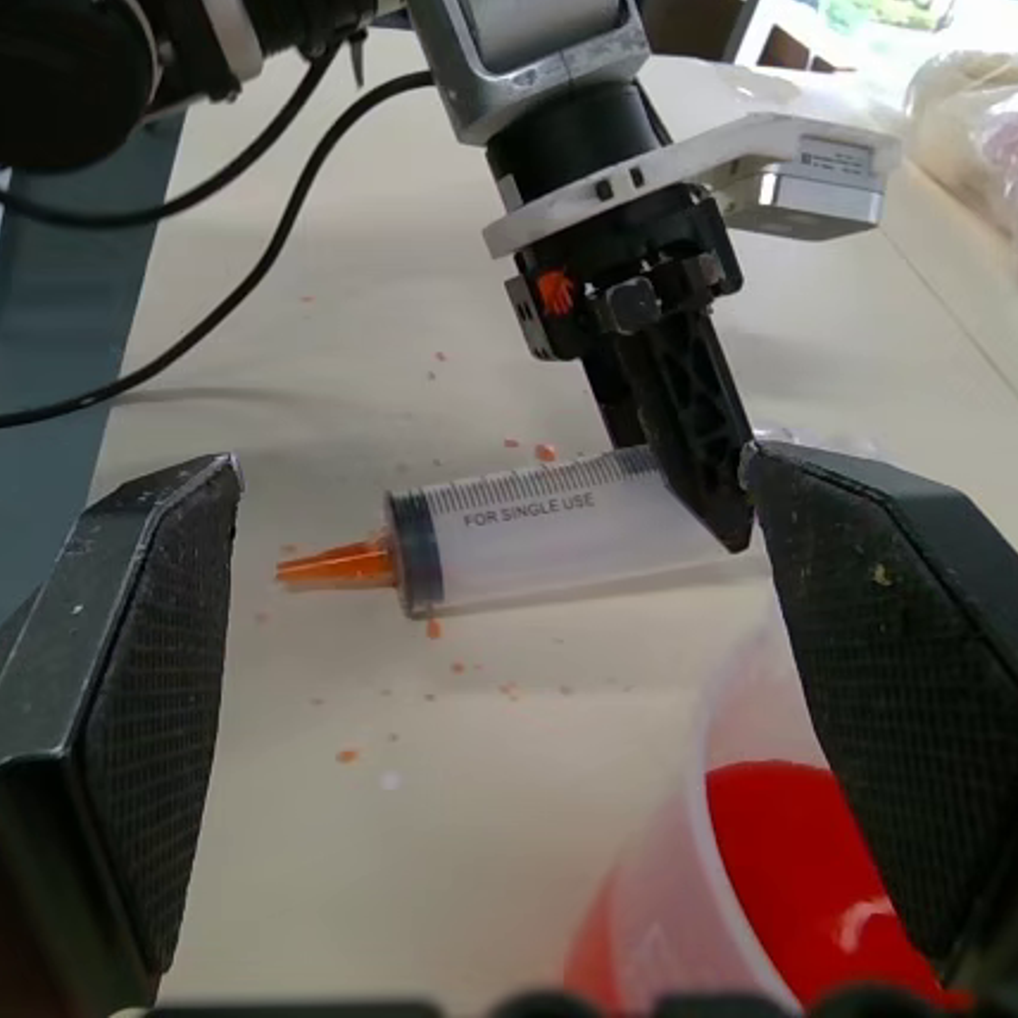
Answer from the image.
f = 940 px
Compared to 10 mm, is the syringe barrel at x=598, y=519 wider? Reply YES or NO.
YES
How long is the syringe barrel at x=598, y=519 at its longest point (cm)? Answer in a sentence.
The span of the syringe barrel at x=598, y=519 along its longest direction is 8 cm.
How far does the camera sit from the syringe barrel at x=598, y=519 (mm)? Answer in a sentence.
The range from the camera to the syringe barrel at x=598, y=519 is 272 mm.
